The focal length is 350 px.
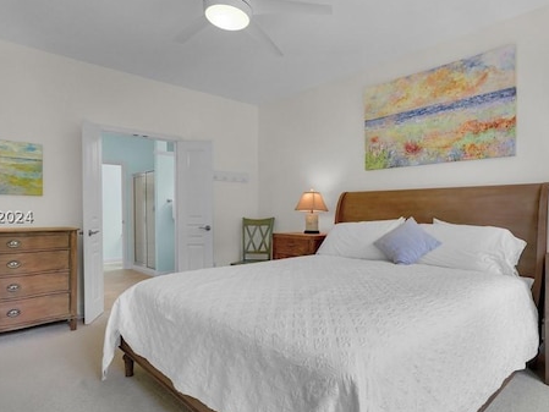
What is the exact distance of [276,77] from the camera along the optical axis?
4.26 meters

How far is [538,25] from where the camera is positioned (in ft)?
8.36

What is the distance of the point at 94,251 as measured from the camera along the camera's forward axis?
396 cm

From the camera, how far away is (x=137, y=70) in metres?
4.24

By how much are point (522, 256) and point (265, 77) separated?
3.32 metres

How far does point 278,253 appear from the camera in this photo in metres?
4.08

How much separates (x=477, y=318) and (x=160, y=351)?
5.22ft

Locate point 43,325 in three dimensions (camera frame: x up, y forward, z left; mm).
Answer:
(-1182, 3699, 2225)

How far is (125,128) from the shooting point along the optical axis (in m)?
4.33

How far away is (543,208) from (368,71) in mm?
2295

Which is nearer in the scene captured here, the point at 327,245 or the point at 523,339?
the point at 523,339

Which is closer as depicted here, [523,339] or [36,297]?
[523,339]

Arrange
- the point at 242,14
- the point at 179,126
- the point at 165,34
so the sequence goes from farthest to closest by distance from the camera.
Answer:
the point at 179,126
the point at 165,34
the point at 242,14

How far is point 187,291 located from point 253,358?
77 centimetres

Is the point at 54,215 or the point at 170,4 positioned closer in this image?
the point at 170,4

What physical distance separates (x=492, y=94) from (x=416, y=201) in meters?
1.11

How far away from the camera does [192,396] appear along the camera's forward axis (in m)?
1.60

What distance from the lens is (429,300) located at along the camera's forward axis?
59.5 inches

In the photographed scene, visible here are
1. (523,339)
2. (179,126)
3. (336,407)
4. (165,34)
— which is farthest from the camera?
(179,126)

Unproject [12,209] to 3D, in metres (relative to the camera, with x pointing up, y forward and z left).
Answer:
(-0.04, 3.71, 2.48)

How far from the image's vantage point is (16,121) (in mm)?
3765

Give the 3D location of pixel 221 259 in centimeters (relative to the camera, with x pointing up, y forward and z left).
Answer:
(-78, 511, 72)

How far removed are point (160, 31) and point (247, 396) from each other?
3.16 meters
